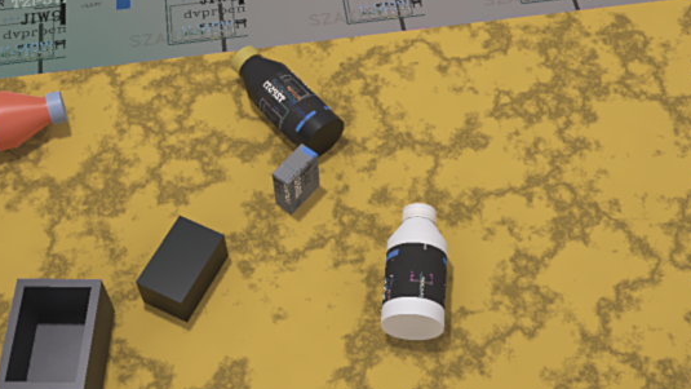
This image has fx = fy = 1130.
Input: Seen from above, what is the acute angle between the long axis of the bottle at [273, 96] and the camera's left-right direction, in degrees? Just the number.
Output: 50
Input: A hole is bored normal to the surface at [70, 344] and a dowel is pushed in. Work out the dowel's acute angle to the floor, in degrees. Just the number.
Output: 90
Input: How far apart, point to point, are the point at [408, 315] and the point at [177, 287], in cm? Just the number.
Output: 19.8
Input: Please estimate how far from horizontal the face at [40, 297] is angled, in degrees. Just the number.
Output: 90
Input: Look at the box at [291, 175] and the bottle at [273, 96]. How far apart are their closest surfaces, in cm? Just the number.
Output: 0.9
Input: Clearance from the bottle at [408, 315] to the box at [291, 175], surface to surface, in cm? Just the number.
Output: 8.7
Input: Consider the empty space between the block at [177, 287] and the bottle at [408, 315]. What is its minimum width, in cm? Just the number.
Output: 14.2
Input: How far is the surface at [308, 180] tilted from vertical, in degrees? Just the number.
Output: 0
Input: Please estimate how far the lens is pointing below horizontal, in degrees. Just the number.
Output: 60
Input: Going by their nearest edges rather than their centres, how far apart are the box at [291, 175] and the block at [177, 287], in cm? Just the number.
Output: 6.7
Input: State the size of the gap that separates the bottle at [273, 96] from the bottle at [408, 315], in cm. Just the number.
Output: 10.7
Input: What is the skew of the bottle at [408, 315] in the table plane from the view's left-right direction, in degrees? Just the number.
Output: 85
